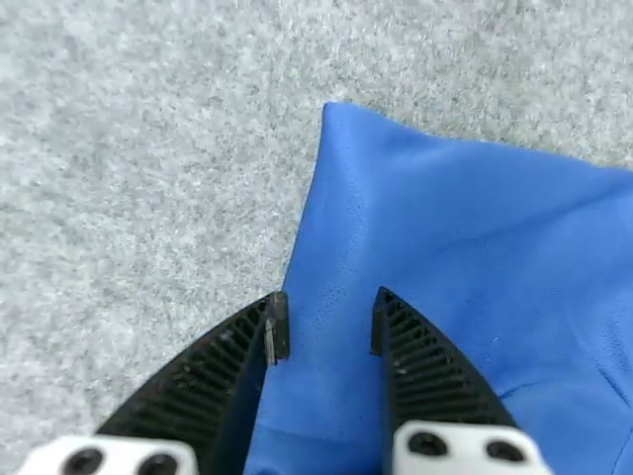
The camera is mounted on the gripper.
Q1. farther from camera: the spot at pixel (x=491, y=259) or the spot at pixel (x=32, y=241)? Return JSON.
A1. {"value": "spot at pixel (x=491, y=259)"}

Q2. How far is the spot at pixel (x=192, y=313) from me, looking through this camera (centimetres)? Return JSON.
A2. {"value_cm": 15.1}

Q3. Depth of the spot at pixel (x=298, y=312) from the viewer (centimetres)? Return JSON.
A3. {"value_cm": 14.9}

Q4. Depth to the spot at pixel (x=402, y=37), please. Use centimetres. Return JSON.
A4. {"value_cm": 15.6}

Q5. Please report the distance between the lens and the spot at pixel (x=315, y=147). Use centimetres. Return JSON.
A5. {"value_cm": 15.3}

